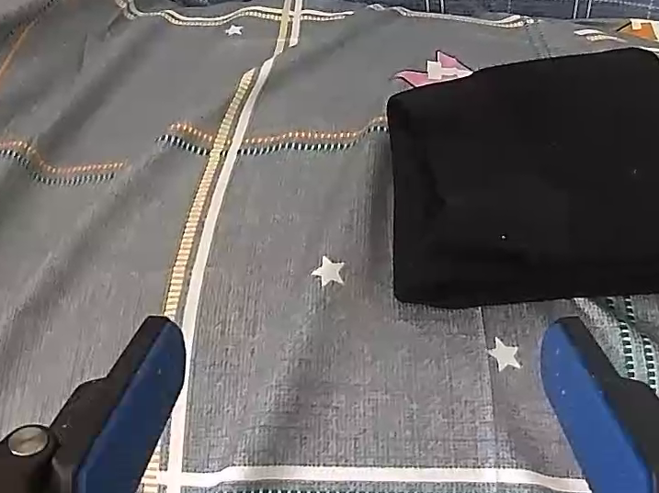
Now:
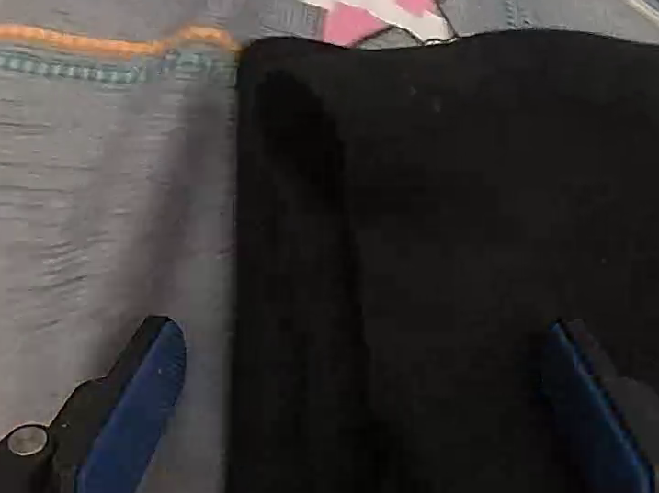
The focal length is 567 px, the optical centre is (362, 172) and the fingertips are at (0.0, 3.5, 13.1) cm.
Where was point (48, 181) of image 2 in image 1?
[314, 184]
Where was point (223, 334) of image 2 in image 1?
[391, 214]
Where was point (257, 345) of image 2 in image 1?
[399, 208]
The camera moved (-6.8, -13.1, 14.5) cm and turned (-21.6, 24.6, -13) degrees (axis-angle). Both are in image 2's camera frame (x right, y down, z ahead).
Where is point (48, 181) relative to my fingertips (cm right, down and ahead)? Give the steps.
In image 1: (314, 184)
Lens distortion: large, but it has little effect on this depth
Corrected for the turn = (314, 184) rotated by (21.6, -24.6, 13) degrees = (53, -103)
Shift in y = -103 - 181 = -284 px
Pixels from centre = -103 - 172 = -275 px
Depth = (focal length * move down - pixels from centre * move ahead) / shift = (567 * (-13.1) - (-275) * 14.5) / (-284) = (-7427.7 - (-3987.5)) / (-284) = -3440.2 / (-284) = 12.1 cm
Right of the camera ~ -7.5 cm
Down from the camera ~ 0.2 cm
Offset = (right, down, depth) - fingertips = (-7.5, 0.2, 12.1) - (0.0, 3.5, 13.1) = (-7.5, -3.3, -1.0) cm
Would the fingertips close on that exact spot? no
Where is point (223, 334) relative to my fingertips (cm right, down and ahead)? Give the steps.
In image 1: (391, 214)
Lens distortion: small
Corrected for the turn = (391, 214) rotated by (21.6, -24.6, 13) degrees = (146, -37)
Shift in y = -37 - 334 = -371 px
Pixels from centre = -37 - 172 = -209 px
Depth = (focal length * move down - pixels from centre * move ahead) / shift = (567 * (-13.1) - (-209) * 14.5) / (-371) = (-7427.7 - (-3030.5)) / (-371) = -4397.2 / (-371) = 11.9 cm
Right of the camera ~ -3.1 cm
Down from the camera ~ 3.6 cm
Offset = (right, down, depth) - fingertips = (-3.1, 3.6, 11.9) - (0.0, 3.5, 13.1) = (-3.1, 0.1, -1.2) cm
Would the fingertips close on that exact spot? maybe
